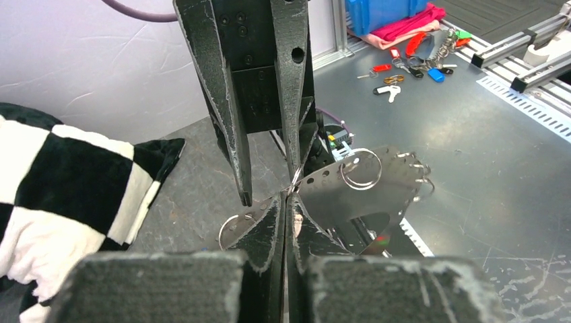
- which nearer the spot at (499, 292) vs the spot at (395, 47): The spot at (499, 292).
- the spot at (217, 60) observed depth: 167 millimetres.
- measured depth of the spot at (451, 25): 806 millimetres.
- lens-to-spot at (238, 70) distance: 194 millimetres.
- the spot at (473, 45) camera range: 737 millimetres.
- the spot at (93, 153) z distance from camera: 552 millimetres.
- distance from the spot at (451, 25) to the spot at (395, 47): 178 millimetres.
